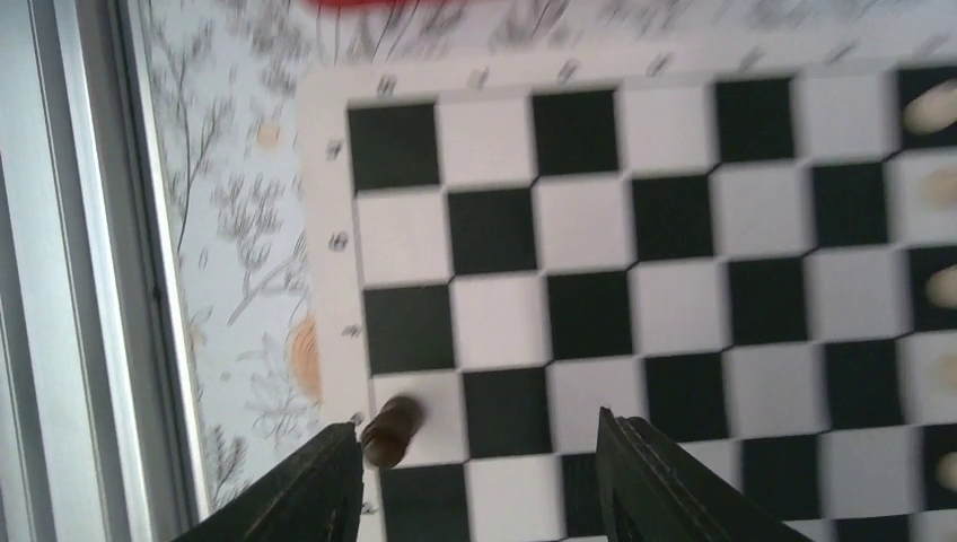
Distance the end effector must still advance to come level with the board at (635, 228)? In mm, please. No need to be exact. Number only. 117
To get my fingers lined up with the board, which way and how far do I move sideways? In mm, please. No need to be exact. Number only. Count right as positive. 58
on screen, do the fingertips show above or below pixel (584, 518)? above
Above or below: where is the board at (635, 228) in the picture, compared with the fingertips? above
